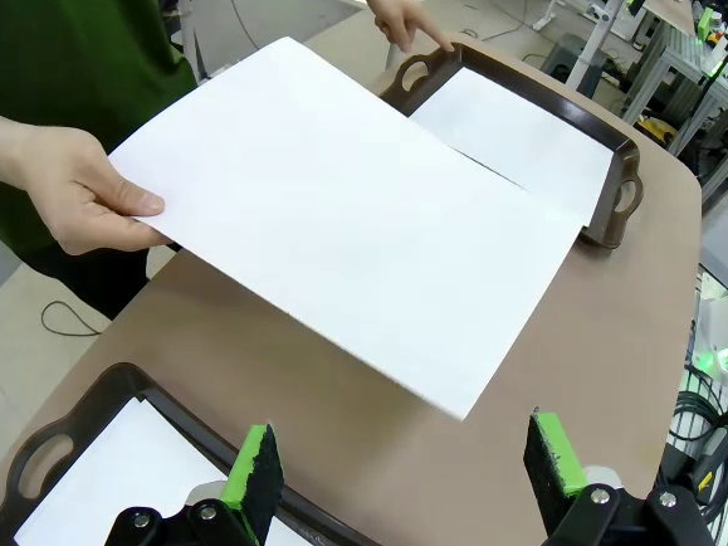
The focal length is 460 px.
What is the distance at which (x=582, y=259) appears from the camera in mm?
552

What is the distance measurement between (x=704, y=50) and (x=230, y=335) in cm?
248.0

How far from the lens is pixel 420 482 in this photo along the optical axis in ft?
1.273

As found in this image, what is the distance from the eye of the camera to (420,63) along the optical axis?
2.333 ft

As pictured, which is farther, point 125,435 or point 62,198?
point 125,435

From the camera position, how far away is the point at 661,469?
21.50 inches

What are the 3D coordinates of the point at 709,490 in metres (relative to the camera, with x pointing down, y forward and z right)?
(0.358, 0.535, 0.576)

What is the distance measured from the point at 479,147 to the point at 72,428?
610 mm

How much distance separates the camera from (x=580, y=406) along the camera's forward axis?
0.446 meters

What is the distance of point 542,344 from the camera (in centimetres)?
48.0

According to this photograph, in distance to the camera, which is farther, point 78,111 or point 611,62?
point 611,62

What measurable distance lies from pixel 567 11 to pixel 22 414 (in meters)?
4.174

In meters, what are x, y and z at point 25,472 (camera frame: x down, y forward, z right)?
(0.186, 0.318, -0.327)

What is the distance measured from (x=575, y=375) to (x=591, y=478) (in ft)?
1.329

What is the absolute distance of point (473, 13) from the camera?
2665 mm

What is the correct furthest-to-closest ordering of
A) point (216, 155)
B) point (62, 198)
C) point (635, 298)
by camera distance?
point (635, 298), point (216, 155), point (62, 198)

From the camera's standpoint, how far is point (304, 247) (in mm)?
301

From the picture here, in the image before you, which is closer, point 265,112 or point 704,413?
point 265,112

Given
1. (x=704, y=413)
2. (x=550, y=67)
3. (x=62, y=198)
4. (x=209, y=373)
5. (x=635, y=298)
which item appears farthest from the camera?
(x=550, y=67)

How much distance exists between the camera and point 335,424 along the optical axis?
40.8cm

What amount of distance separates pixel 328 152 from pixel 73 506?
0.391 meters

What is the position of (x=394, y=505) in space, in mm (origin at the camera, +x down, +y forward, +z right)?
(210, 375, 26)

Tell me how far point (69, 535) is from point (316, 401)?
0.278 meters
